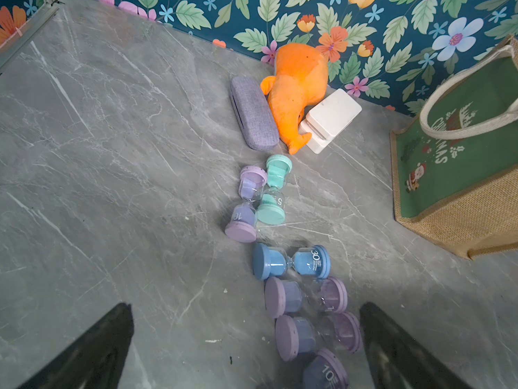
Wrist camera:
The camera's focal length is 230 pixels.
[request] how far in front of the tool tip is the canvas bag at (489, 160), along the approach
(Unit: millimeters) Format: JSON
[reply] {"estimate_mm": 244}
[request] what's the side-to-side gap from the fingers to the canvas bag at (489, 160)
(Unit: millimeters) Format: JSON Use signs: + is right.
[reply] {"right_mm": 342}
